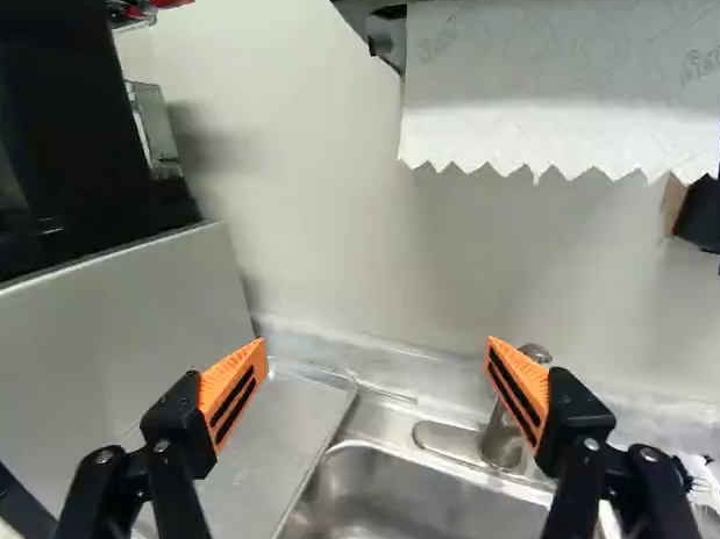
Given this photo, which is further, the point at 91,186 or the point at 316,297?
the point at 316,297

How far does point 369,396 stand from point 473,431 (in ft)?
0.628

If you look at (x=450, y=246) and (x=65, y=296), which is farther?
(x=450, y=246)

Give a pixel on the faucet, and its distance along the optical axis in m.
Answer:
(503, 438), 0.351 m

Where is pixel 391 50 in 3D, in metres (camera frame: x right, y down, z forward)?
(0.029, -0.199, 0.256)

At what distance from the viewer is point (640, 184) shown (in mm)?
306

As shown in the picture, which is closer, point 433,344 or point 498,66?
point 498,66

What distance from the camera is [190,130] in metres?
0.526

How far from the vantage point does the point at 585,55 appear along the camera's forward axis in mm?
158

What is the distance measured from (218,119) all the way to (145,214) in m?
0.217

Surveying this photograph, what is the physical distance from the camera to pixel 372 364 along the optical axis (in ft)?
1.748

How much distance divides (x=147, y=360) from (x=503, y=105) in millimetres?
492

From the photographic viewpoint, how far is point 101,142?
0.333 meters

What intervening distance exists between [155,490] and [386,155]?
41.3cm

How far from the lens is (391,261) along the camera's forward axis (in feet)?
1.537

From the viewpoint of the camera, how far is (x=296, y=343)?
590 millimetres

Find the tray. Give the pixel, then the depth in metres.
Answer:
(296,422), 0.480 metres

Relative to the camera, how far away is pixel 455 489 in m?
0.385

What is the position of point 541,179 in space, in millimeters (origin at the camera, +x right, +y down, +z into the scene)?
(233, -115, 345)

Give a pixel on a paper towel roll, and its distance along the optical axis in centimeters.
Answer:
[560, 78], 16.6 centimeters
